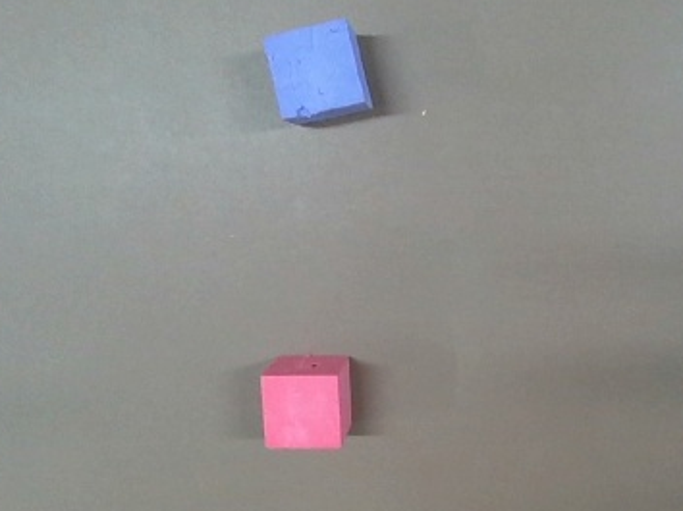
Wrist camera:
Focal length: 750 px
Width across the block at [321, 85], please.
[a] 0.24 m
[b] 0.03 m
[c] 0.06 m
[d] 0.12 m
c

